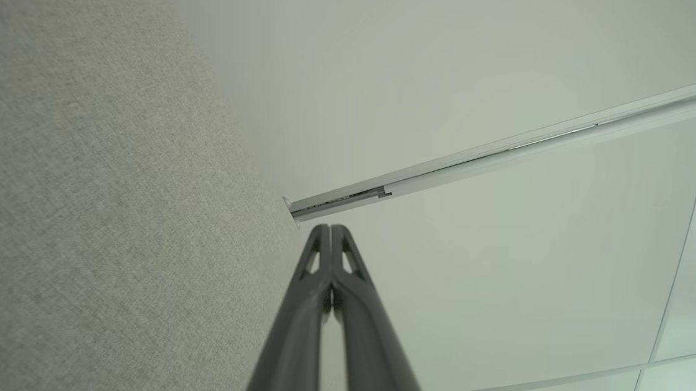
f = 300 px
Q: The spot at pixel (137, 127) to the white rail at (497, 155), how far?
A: ~76.5 centimeters
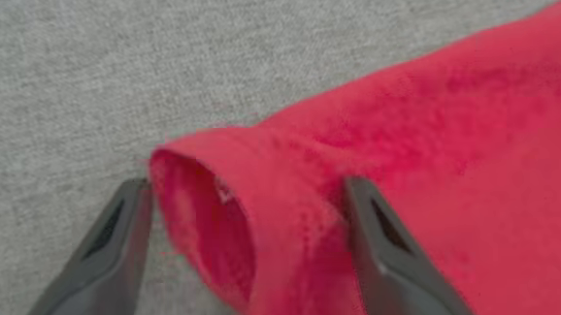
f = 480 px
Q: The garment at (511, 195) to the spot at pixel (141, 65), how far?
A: ~10.1 centimeters
